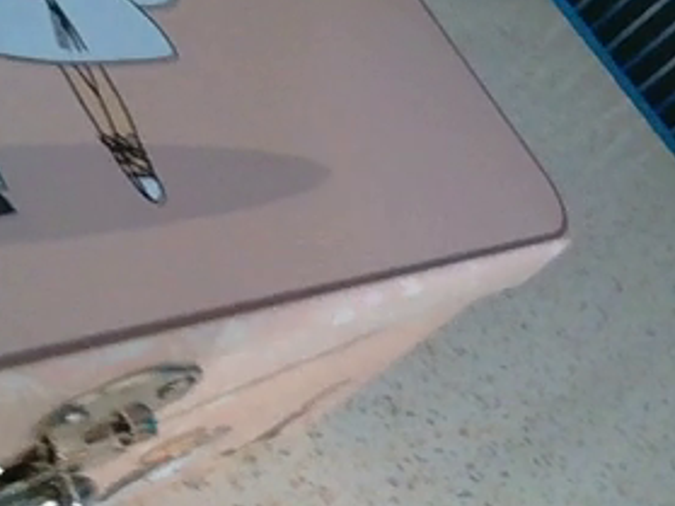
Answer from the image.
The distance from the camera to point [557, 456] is 30.3 centimeters.
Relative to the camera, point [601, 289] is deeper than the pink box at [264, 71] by 25.3 centimeters.
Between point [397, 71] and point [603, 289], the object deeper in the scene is point [603, 289].
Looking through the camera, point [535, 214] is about 18.4 centimeters away.
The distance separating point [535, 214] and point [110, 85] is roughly 9.3 centimeters.
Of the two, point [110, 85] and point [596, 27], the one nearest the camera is point [110, 85].
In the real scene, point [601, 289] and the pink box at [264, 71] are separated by 28.5 centimeters, point to point.
